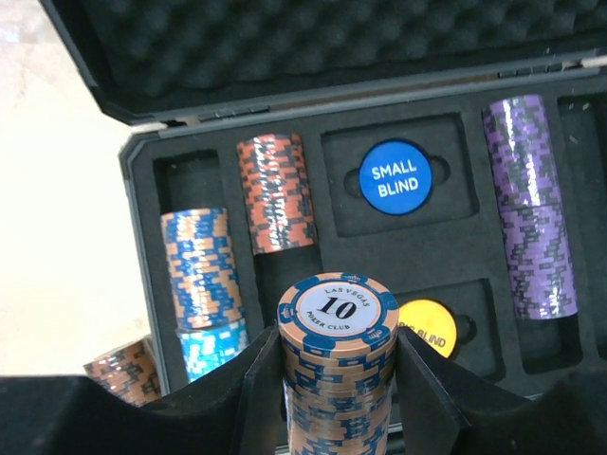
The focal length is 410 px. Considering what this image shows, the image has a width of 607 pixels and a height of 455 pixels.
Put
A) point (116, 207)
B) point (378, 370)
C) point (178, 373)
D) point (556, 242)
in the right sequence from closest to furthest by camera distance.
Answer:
point (378, 370) < point (556, 242) < point (178, 373) < point (116, 207)

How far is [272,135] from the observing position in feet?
0.843

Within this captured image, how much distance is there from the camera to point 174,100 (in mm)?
258

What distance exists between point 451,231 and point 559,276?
68mm

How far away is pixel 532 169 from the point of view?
0.233 metres

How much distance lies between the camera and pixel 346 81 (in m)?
0.251

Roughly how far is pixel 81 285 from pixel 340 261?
19.4 centimetres

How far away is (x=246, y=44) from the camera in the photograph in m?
0.246

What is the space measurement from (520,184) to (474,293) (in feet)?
0.250

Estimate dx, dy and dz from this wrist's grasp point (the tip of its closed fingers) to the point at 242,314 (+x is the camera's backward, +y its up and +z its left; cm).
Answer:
(-10.9, -1.5, 5.0)

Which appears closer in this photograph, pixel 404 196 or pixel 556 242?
pixel 556 242

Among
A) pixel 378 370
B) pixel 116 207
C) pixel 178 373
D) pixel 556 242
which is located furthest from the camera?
pixel 116 207

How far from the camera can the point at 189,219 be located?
241 mm

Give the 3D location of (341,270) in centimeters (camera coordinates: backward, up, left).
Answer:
(-25.3, -2.7, -2.4)

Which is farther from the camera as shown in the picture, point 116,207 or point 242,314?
point 116,207

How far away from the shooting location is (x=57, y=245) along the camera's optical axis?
314 millimetres

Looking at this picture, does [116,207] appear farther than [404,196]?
Yes

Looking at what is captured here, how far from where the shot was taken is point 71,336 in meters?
0.313

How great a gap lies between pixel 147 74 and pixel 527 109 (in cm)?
22.7

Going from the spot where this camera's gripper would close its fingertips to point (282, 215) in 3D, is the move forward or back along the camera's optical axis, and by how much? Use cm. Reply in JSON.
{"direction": "forward", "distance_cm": 9.3}

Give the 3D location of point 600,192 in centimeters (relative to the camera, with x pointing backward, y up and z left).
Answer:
(-27.0, 2.5, -21.1)

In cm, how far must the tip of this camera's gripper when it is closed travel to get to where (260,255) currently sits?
12.7

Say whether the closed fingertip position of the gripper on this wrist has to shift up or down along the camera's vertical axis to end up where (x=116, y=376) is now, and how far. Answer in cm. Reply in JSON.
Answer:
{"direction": "down", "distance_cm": 5.7}

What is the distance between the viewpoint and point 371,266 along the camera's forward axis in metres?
0.252

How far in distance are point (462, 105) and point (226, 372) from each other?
0.225 meters

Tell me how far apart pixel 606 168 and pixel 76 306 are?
1.283ft

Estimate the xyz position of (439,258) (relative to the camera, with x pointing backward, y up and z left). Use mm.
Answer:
(-250, -19, -85)
